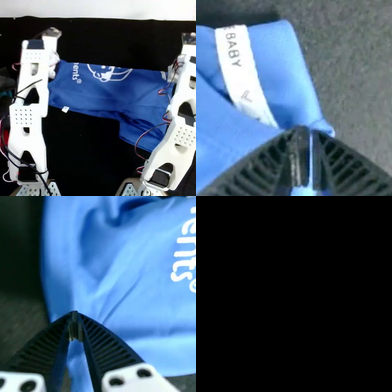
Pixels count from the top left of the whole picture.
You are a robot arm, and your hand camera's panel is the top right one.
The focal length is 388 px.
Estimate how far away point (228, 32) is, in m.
0.157
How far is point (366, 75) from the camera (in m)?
0.166
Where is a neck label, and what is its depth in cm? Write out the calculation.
Pixel: (236, 69)
Edge pixels: (226, 26), (256, 118)
Apparent span = √((256 − 226)² + (118 − 26)²) = 97 px
Real span ≈ 3.9 cm
Depth = focal length × real span ÷ apparent span = 388 × 3.9 ÷ 97 = 15.6 cm
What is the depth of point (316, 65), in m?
0.164
